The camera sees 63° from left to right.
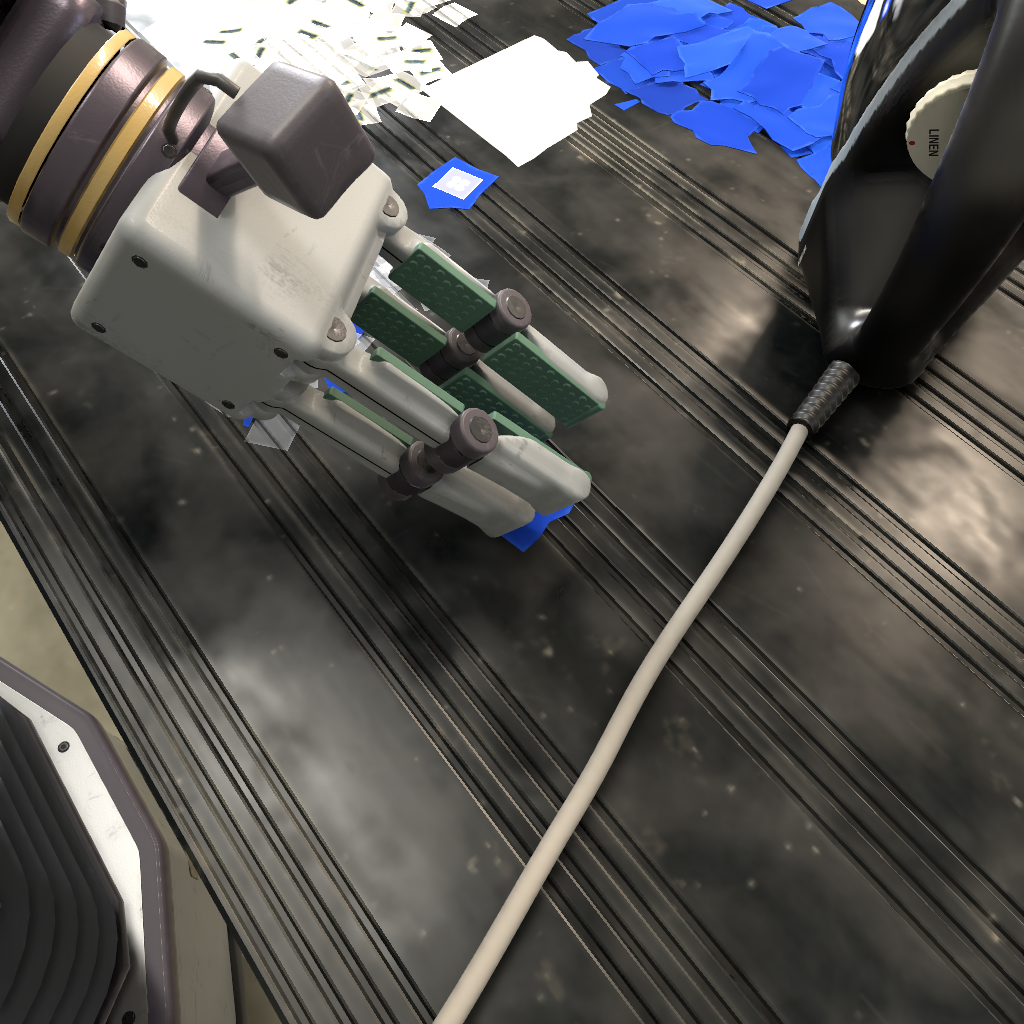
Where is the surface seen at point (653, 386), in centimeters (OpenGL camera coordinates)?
(6.4, 5.7, -37.9)

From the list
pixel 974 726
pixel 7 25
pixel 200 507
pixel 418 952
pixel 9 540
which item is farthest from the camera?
pixel 9 540

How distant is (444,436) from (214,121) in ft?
0.362

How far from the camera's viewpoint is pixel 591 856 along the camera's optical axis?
272 millimetres

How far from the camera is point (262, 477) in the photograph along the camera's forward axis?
1.139 ft

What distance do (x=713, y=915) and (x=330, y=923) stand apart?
12.0 cm

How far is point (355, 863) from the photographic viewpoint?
26.9 cm

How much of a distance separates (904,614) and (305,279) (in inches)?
9.75

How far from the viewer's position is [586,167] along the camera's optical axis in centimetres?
46.0

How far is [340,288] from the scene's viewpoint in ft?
0.810

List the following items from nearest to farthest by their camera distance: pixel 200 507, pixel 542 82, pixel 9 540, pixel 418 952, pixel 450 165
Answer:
pixel 418 952 < pixel 200 507 < pixel 450 165 < pixel 542 82 < pixel 9 540

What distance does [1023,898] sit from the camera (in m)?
0.268

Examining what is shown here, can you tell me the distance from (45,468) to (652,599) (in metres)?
0.255

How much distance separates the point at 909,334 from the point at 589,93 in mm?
271

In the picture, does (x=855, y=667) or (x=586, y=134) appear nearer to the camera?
(x=855, y=667)

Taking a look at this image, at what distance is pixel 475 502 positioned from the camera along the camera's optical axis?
1.001 ft

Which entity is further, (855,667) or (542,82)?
(542,82)

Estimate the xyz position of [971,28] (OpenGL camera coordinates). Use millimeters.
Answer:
(149, 157, -271)

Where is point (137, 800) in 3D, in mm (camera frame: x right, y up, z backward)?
(-272, -210, -609)

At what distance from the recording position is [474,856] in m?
0.271

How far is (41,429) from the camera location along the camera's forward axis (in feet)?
1.174

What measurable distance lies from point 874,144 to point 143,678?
345 mm
